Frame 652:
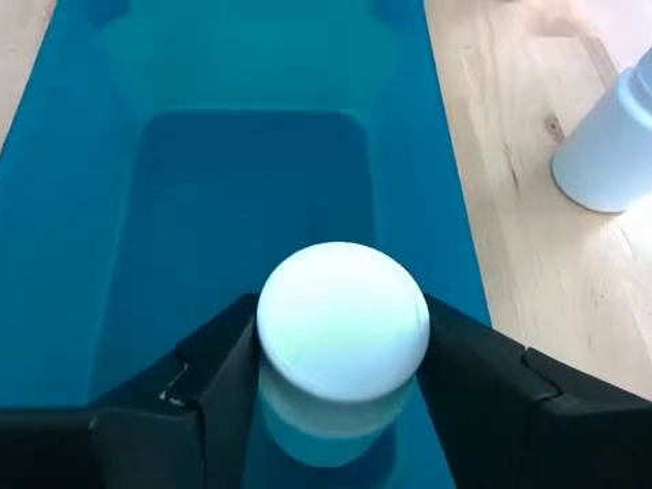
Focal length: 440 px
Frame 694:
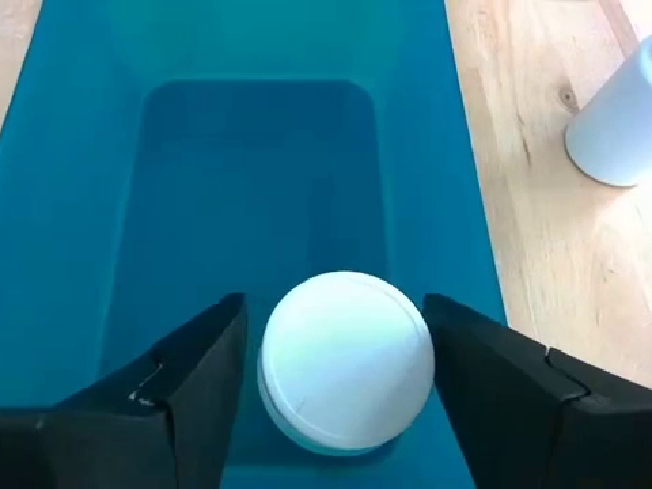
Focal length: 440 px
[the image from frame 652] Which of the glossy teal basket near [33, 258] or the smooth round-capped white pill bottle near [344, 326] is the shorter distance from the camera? the smooth round-capped white pill bottle
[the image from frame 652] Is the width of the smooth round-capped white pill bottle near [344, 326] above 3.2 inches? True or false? false
